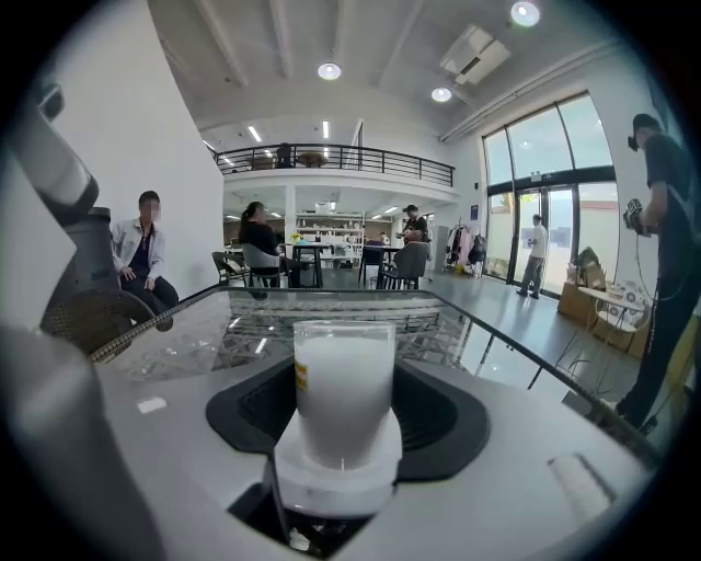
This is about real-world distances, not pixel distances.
Input: I want to know how far pixel [390, 266] is from pixel [440, 173]. Roughly is fine.
Output: ~4.3m
Input: Determine the additional camera distance of pixel [450, 296] over pixel [321, 352]. Roughly is fine.
Output: ~2.3m
Input: In terms of depth, which comes first from the camera: the frosted white cup or pixel [454, 286]?
Output: the frosted white cup
